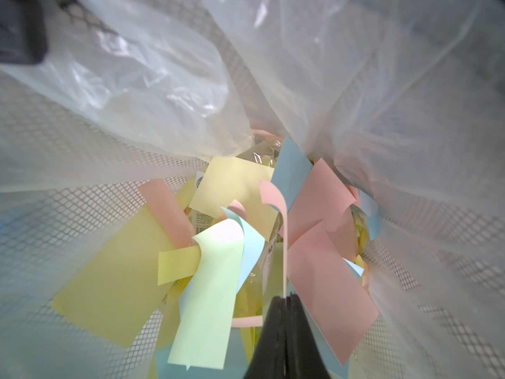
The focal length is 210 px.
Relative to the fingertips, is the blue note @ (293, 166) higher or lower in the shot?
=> In the shot, the blue note @ (293, 166) appears higher than the fingertips.
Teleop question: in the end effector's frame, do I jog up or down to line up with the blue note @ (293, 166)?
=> In the gripper's frame, pointing straight at the blue note @ (293, 166) requires the gripper to move up.
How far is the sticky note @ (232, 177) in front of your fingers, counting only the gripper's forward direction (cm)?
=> About 9.9 cm, forward only.
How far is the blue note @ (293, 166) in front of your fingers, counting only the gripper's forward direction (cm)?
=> About 9.2 cm, forward only.
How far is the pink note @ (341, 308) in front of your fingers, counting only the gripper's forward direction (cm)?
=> About 3.5 cm, forward only.
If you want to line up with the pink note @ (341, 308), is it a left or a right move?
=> Looks like right.
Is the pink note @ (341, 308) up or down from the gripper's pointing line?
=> In the gripper's own frame, pointing straight at the pink note @ (341, 308) requires the gripper to move down.
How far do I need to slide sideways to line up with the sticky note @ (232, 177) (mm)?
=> 44 mm left to line up with the sticky note @ (232, 177).
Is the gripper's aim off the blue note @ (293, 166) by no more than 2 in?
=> Yep.
